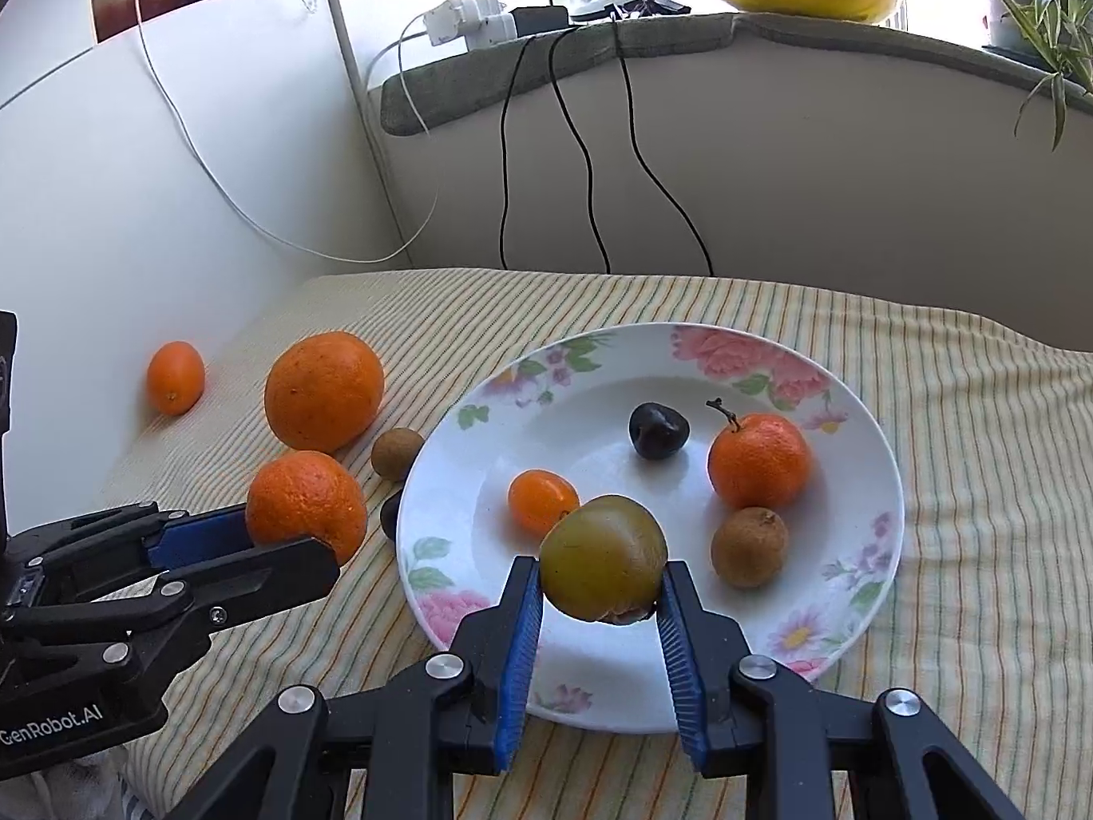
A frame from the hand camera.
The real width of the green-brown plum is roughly 3 cm.
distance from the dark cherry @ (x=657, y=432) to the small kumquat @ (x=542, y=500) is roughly 5 cm
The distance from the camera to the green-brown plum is 11 cm.
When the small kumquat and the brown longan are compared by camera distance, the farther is the small kumquat.
